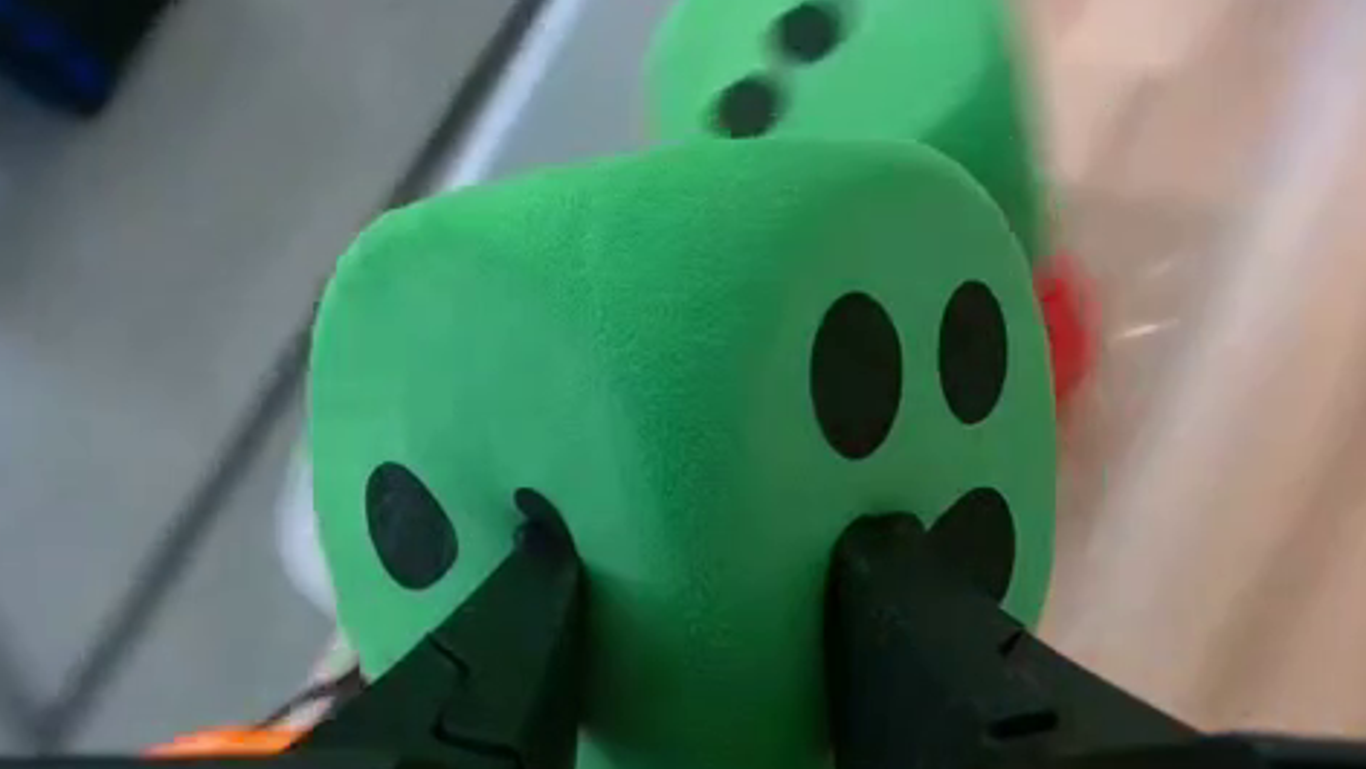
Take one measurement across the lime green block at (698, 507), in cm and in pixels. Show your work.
Real size ≈ 9.3 cm
Edge pixels: (333, 560), (1053, 457)
Size in the image = √((1053 - 333)² + (560 - 457)²) = 727 px
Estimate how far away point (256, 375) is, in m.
1.635
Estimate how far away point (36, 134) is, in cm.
223.6
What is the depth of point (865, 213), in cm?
9.5
